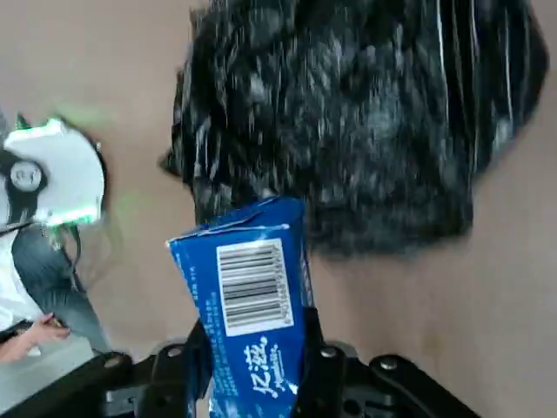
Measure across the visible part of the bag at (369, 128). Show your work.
Real size ≈ 35.9 cm
Endpoints: (171, 128), (520, 128)
Size in the image = 520 - 171 = 349 px
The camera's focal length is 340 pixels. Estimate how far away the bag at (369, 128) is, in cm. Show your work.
Distance from the camera = focal length * real size / size in the image = 340 * 35.9 / 349 = 35.0 cm
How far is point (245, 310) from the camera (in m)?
0.123
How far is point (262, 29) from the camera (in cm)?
36.5
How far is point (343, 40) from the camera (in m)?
0.317
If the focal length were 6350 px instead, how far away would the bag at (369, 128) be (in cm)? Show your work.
Distance from the camera = focal length * real size / size in the image = 6350 * 35.9 / 349 = 653.2 cm
